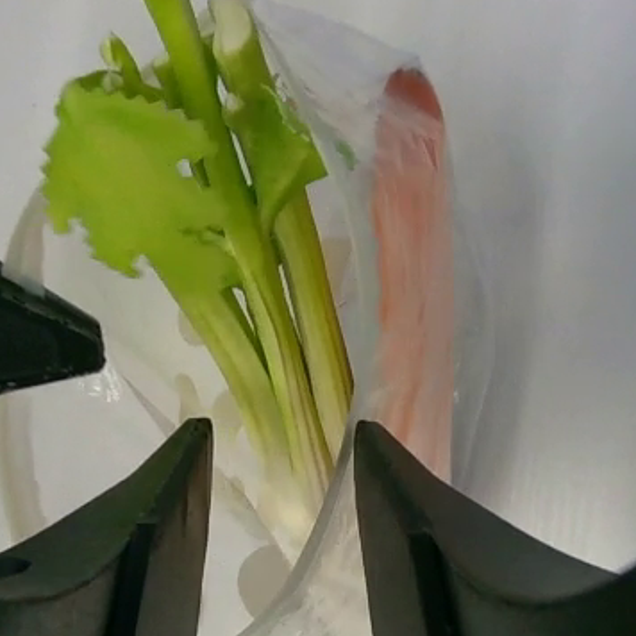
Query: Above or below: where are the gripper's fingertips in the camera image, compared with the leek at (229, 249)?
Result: In the camera image, the gripper's fingertips are below the leek at (229, 249).
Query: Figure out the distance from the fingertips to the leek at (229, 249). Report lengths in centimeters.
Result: 5.3 centimeters away.
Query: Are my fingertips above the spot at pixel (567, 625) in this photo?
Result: Yes.
